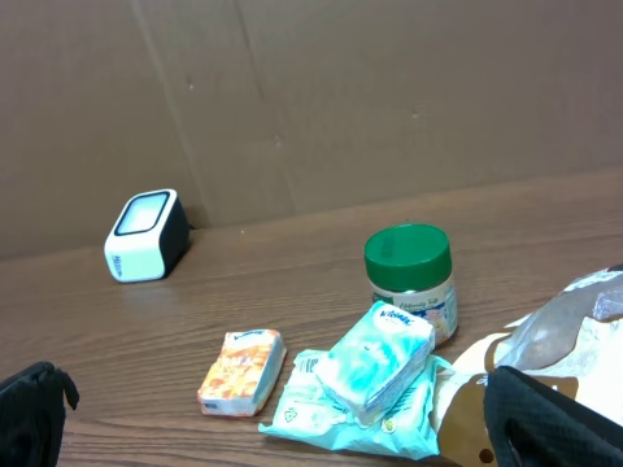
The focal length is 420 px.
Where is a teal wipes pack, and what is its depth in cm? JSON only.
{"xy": [316, 422], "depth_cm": 28.0}
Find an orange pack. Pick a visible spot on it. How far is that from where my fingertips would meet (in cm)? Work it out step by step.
Where the fingertips would meet: pixel (283, 385), depth ≈ 9.5 cm
Orange pack: pixel (243, 374), depth ≈ 33.2 cm
Ahead = object depth − fingertip depth = 33.2 − 9.5 = 23.7 cm
Right of the fingertips ≈ -3.2 cm
Down from the fingertips ≈ 7.8 cm
Total distance = √(ahead² + right² + down²) = √(23.7² + (-3.2)² + 7.8²) = 25.2 cm
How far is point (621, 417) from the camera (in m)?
0.197
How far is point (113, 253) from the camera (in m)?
0.574
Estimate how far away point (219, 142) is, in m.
0.635
